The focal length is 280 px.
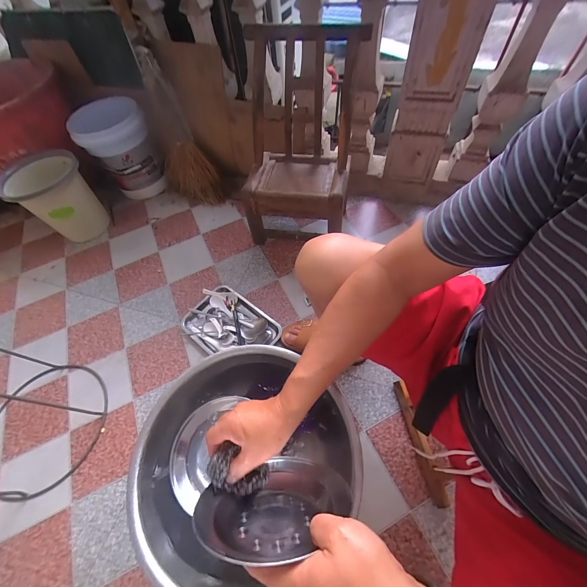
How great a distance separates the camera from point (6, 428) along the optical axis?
80.9 centimetres

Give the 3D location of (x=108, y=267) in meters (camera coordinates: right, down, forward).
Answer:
(-0.765, -0.109, 1.137)

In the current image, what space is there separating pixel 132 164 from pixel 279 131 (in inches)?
26.74

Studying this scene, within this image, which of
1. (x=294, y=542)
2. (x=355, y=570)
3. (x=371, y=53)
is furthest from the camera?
(x=371, y=53)

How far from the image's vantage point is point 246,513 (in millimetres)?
362

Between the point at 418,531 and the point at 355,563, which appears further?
the point at 418,531

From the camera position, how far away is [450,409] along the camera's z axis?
374mm

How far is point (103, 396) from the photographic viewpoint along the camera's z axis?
0.828 meters

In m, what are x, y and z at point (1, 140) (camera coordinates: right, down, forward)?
(-1.166, -0.611, 1.098)

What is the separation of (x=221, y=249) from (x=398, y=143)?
2.527 ft

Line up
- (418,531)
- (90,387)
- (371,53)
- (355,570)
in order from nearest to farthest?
(355,570)
(418,531)
(371,53)
(90,387)

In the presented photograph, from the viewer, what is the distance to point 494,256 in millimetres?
271

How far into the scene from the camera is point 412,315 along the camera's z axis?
1.397 feet

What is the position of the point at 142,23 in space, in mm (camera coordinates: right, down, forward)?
(-582, -1042, 1063)

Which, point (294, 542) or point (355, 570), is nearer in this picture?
point (355, 570)

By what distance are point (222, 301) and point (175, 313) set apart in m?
0.173

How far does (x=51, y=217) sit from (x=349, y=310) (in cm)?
128.4

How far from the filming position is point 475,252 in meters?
0.275

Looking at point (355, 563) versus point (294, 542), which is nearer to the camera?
point (355, 563)

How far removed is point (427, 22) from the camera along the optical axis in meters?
0.681

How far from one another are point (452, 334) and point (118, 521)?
2.869 feet

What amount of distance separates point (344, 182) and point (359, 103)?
11.33 inches

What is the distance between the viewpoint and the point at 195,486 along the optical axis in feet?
1.549
